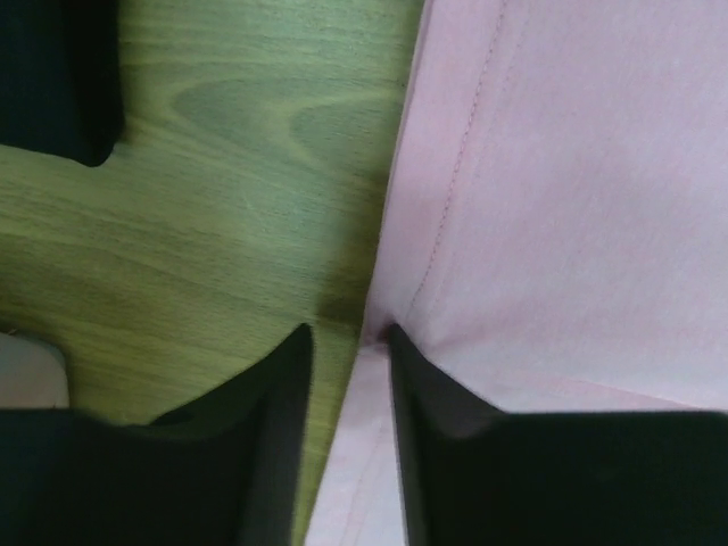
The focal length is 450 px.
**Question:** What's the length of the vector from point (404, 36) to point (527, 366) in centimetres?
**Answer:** 11.2

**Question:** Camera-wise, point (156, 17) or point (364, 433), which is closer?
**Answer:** point (156, 17)

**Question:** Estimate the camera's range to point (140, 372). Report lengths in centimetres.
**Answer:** 18.1

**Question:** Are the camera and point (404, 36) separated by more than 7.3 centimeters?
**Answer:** Yes.

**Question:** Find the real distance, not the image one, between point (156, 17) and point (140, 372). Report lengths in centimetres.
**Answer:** 13.0

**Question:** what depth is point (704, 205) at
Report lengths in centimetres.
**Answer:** 12.3

